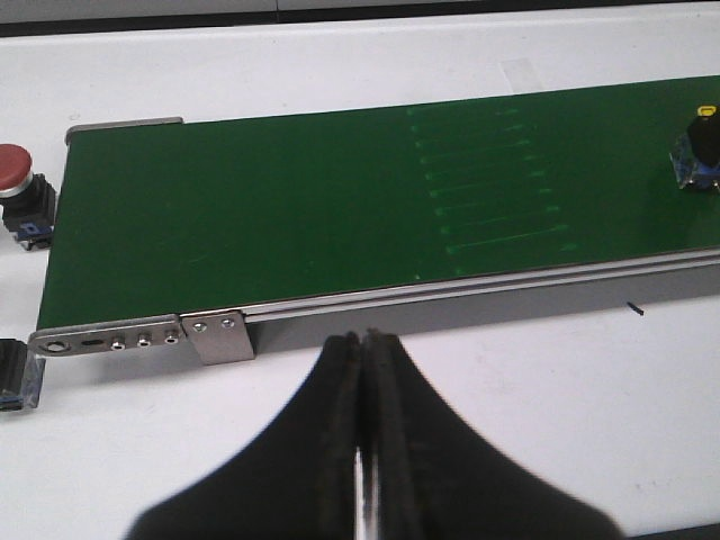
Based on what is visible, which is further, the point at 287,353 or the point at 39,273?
the point at 39,273

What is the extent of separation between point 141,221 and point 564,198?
0.272 m

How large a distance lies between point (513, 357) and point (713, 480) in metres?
0.136

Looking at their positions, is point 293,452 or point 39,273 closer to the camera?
point 293,452

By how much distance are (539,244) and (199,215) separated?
214 mm

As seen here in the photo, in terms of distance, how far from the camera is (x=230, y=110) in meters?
0.500

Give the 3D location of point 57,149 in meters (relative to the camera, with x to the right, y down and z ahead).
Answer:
(-0.254, -0.080, 0.467)

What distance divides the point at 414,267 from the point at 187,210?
0.148m

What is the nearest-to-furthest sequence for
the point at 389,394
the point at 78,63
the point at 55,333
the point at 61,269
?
the point at 389,394 → the point at 55,333 → the point at 61,269 → the point at 78,63

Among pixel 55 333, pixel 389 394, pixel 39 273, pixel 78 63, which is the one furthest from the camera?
pixel 78 63

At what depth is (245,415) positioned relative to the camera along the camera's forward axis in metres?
0.352

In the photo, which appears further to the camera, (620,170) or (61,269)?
(620,170)

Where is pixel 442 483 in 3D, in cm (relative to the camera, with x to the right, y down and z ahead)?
(0.9, 2.7, 6.3)

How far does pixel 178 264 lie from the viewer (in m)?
0.328

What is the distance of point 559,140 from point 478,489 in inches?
14.57

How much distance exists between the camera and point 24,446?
33.7 centimetres

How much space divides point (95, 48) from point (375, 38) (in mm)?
274

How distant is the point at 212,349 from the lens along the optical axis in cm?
34.8

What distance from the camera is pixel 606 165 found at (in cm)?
38.2

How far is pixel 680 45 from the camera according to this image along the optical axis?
1.885 feet

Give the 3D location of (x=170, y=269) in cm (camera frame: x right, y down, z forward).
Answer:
(-11.2, 1.4, 32.6)

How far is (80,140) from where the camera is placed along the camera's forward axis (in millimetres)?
378

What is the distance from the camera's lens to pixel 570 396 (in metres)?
0.365
